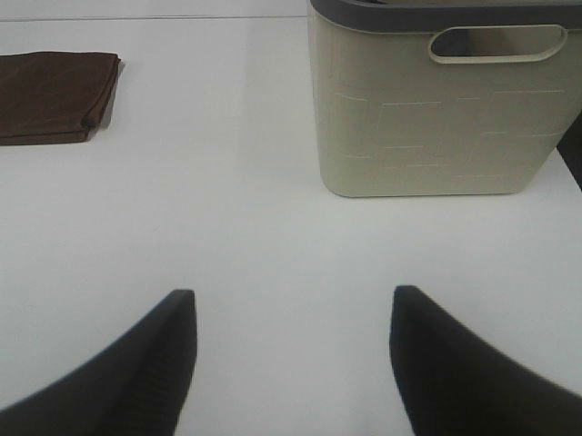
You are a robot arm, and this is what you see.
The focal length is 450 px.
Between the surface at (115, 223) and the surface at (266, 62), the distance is 29.7 centimetres.
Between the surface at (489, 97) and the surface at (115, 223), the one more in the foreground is the surface at (489, 97).
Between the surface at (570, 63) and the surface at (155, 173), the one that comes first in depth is the surface at (570, 63).
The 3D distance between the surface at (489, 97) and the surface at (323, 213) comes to 17.7 centimetres.
